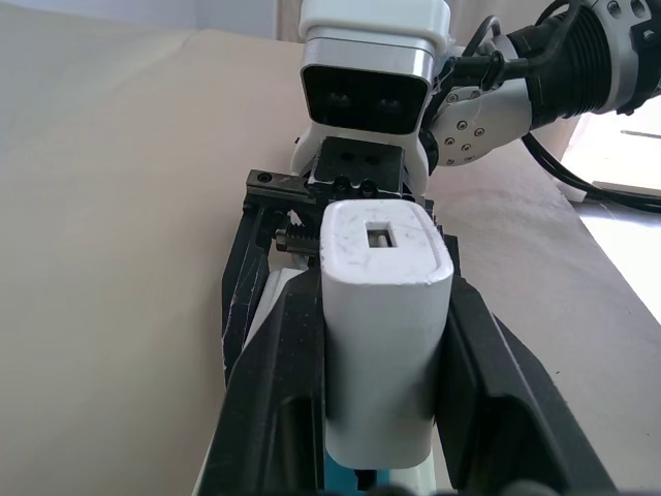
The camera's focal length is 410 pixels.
(1) i need the depth for the white charger at (387, 330)
Reply in plain English.
Solution: 6.7 centimetres or so.
(2) Checking: how far is point (556, 213) from my camera right now? Reply in plain English.
Solution: Depth: 29.4 centimetres.
(3) Does point (346, 406) or point (572, 355) sit farther from the camera? Reply in plain English.
Solution: Looks like point (572, 355).
(4) How far is point (617, 52) from me, looking through this camera? Reply in plain English.
Solution: About 20.4 centimetres from the camera.
(5) Work out how far point (362, 432) is from point (572, 355). Reply in plain English.
Solution: approx 16.2 centimetres
(6) Which is at a greater distance from the camera, point (362, 432) or point (416, 85)? Reply in plain English.
Solution: It would be point (416, 85).
(7) please estimate depth for point (530, 257)
Reply in plain English.
Solution: Its depth is about 25.3 centimetres.
(8) Estimate the distance that separates the white charger at (387, 330) and point (346, 406). Reply in plain English.
Solution: About 1.8 centimetres.
